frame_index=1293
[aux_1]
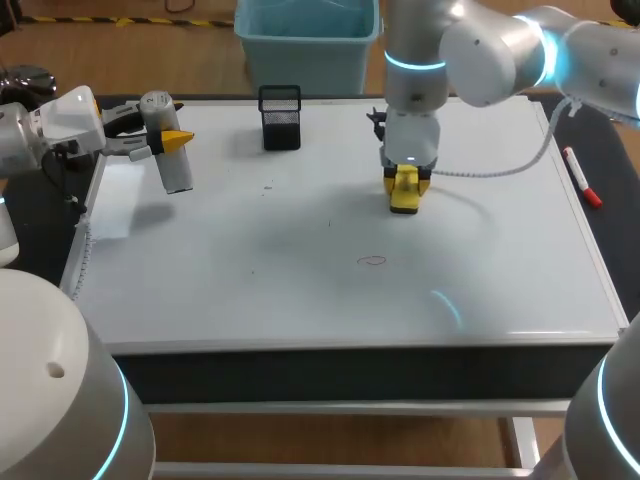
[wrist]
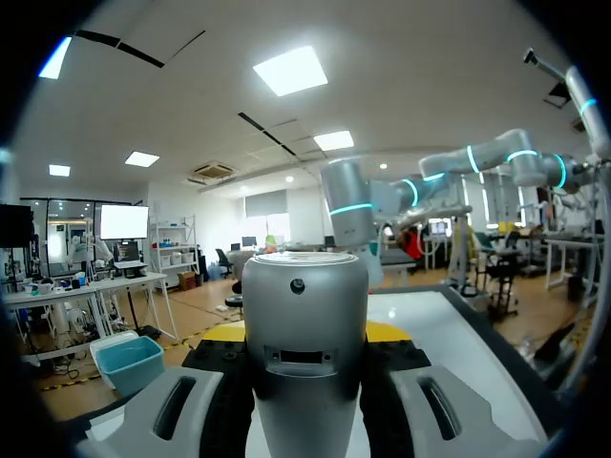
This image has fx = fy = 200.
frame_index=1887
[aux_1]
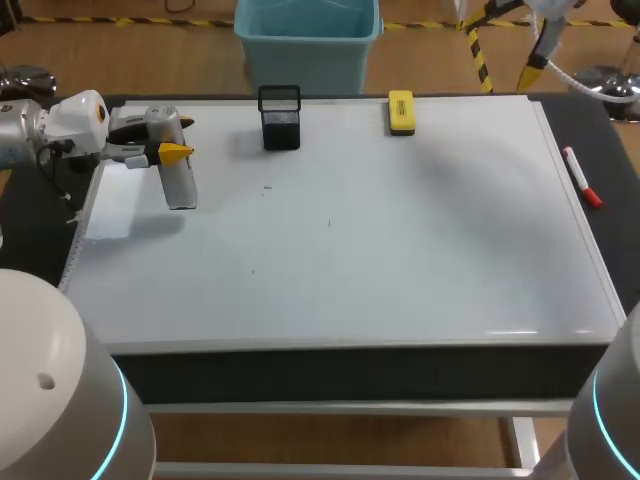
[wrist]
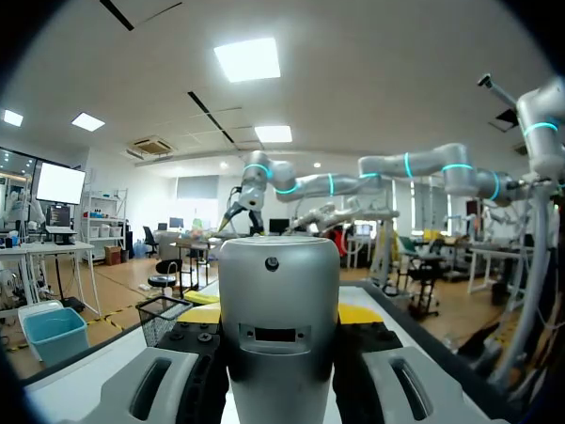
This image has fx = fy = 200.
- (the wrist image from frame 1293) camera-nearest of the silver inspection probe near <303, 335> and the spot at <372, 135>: silver inspection probe near <303, 335>
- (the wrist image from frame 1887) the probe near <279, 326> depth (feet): 0.2
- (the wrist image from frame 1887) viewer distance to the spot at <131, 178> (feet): 13.5
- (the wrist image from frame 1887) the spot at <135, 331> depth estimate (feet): 0.9
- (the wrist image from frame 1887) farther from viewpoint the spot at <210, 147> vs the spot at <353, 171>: spot at <353, 171>
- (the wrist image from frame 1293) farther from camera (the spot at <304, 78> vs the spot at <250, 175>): spot at <250, 175>
